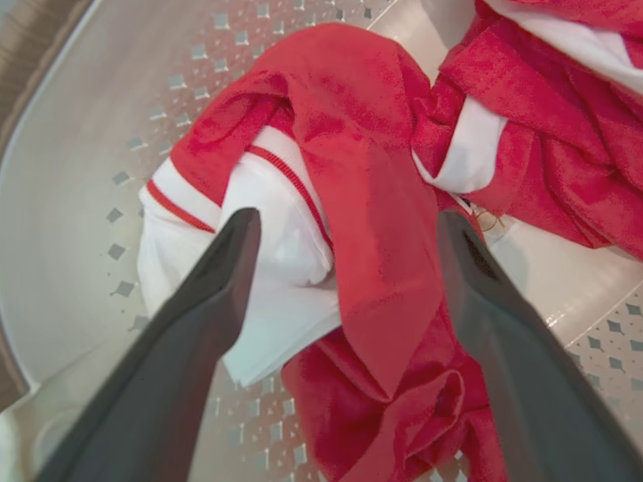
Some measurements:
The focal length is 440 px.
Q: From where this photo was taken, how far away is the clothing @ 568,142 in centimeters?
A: 18.2 centimeters from the camera.
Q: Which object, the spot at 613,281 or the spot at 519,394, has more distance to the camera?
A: the spot at 613,281
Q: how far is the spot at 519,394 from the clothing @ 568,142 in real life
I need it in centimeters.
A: 15.4 centimeters
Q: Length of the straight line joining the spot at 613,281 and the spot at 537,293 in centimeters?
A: It's about 4.2 centimeters.
